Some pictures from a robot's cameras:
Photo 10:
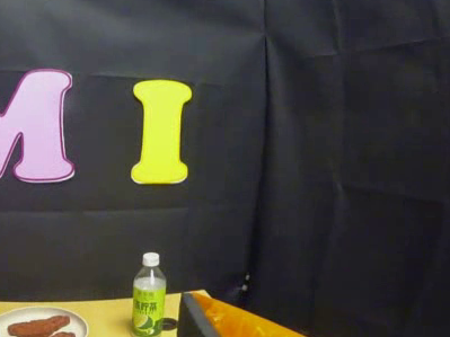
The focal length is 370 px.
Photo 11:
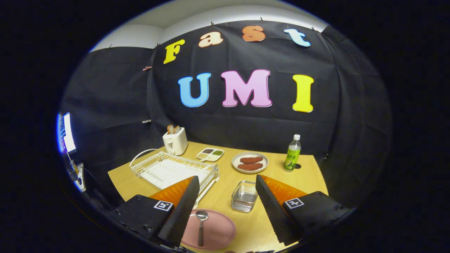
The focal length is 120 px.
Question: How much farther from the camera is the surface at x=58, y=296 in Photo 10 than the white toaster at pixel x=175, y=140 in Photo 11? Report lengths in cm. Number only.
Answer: 14

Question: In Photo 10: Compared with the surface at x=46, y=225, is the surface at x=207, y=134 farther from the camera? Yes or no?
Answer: Yes.

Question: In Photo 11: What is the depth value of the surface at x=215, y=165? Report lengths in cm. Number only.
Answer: 48

